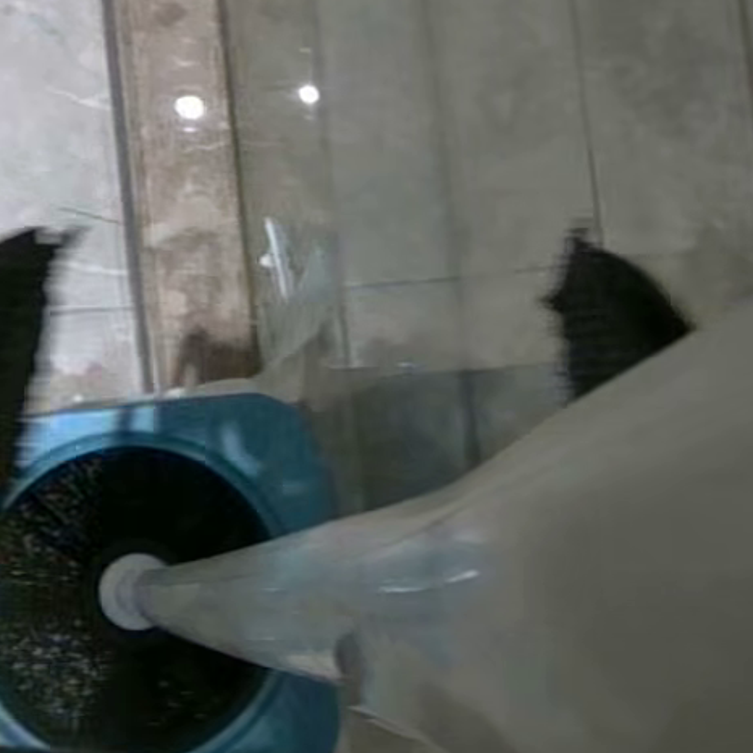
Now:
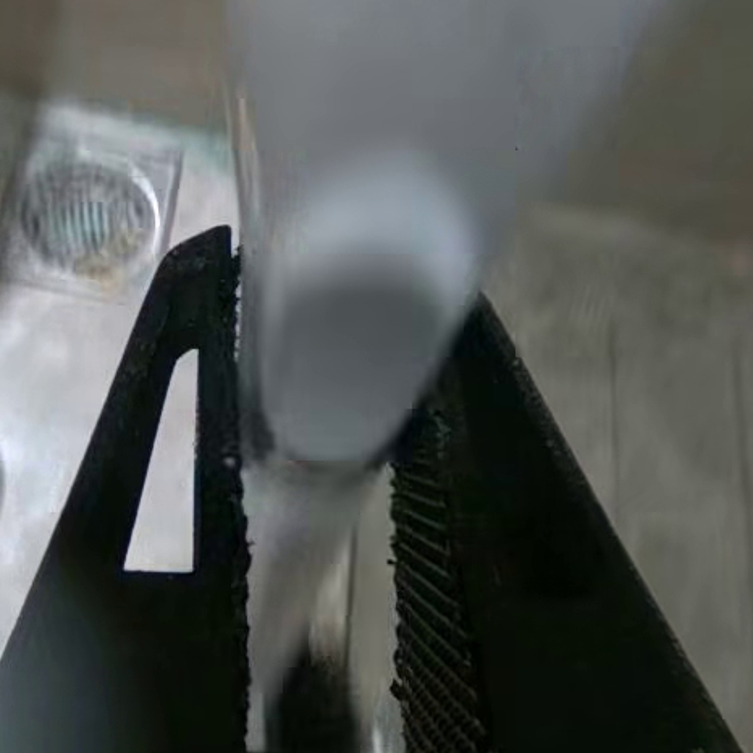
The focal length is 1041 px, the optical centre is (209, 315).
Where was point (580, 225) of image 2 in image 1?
out of view
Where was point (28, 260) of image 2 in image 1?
out of view
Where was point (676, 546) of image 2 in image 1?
out of view
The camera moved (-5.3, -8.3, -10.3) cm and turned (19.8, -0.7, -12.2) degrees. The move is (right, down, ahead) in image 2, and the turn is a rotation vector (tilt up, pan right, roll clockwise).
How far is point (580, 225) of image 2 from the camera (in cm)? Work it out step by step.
Same point in image 1: out of view, so can't triangulate
Estimated depth: about 65.8 cm
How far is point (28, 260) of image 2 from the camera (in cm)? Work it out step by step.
Same point in image 1: out of view, so can't triangulate
Estimated depth: about 61.2 cm
